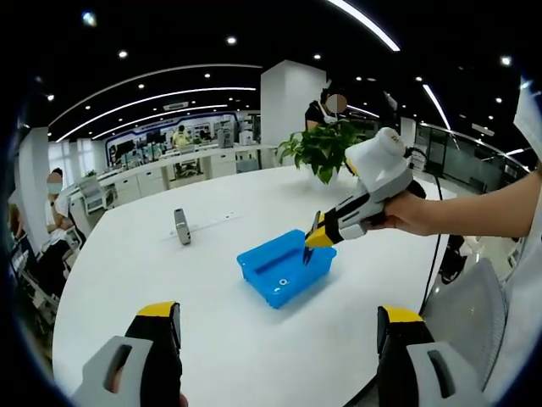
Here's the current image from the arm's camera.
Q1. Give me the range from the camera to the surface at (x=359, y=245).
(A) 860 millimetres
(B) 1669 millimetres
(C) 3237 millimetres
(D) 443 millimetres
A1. (D)

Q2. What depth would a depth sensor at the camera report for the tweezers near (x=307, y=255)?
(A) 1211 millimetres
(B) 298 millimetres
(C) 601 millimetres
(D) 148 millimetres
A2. (B)

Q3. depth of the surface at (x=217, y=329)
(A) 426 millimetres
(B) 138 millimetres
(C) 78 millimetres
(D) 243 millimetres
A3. (D)

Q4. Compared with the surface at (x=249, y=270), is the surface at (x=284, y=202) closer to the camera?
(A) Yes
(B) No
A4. (B)

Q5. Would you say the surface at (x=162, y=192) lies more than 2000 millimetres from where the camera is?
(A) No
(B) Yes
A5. (A)

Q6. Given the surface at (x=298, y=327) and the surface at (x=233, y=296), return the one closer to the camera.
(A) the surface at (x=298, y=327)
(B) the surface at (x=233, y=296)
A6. (A)

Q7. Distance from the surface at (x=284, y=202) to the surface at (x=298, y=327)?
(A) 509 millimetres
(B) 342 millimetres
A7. (A)

